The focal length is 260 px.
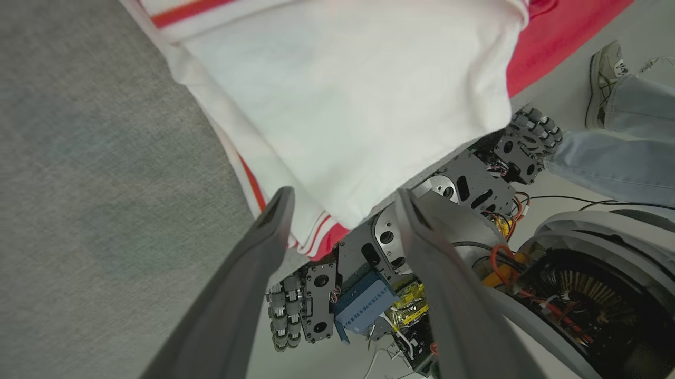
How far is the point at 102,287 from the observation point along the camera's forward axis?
4.91 inches

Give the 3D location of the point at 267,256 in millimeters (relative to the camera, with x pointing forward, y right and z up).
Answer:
(79, -21, -23)

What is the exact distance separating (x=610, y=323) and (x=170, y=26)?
0.392 m

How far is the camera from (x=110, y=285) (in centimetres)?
12.6

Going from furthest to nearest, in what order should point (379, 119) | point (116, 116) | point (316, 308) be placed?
point (316, 308) → point (379, 119) → point (116, 116)

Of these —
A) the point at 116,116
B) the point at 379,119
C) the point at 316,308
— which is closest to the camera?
the point at 116,116

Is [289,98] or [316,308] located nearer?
[289,98]

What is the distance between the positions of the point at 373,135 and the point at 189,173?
0.302ft

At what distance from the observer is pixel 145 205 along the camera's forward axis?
0.116m

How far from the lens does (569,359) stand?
178 millimetres

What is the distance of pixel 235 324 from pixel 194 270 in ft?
0.332

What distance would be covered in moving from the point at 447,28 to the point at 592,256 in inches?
11.26

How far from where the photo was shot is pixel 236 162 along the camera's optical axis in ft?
0.403

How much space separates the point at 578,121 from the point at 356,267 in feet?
2.827

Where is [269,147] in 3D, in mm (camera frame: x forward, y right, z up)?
(124, -32, 16)

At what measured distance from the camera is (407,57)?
4.80 inches

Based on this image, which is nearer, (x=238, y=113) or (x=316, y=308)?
(x=238, y=113)

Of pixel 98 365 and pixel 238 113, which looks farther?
pixel 98 365

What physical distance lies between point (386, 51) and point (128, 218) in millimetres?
141

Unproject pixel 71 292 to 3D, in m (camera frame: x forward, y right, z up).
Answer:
(0.119, -0.129, -0.055)

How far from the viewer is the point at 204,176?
122 millimetres

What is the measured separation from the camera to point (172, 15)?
0.088 m

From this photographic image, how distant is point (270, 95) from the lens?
111 mm
